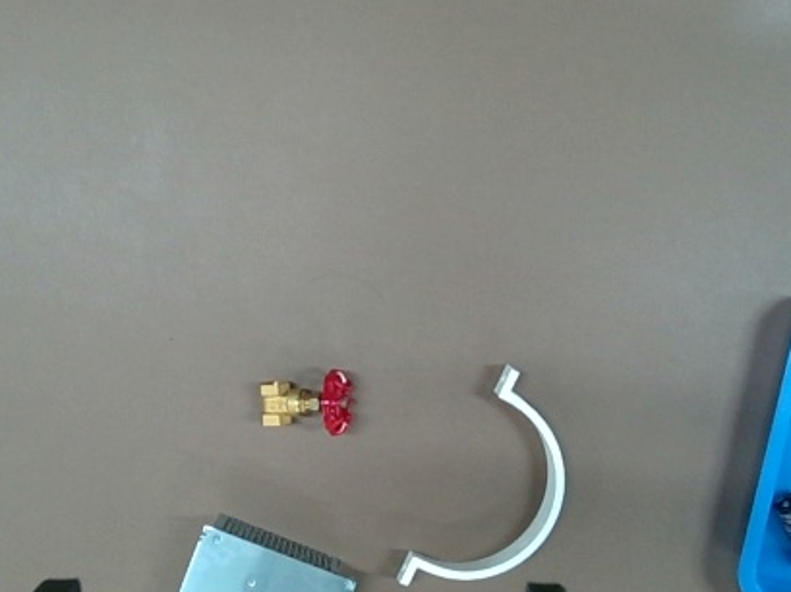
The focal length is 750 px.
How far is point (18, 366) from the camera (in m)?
0.620
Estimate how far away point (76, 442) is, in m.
0.625
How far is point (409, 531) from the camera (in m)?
0.631
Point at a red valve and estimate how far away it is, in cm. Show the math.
Pixel: (337, 389)
Edge pixels: (334, 434), (337, 370)
Span in pixels = √((337 − 334)² + (434 − 370)²) = 64 px
Real span ≈ 5.0 cm
Distance from the camera = focal length × real span ÷ span in pixels = 750 × 5.0 ÷ 64 = 58.6 cm
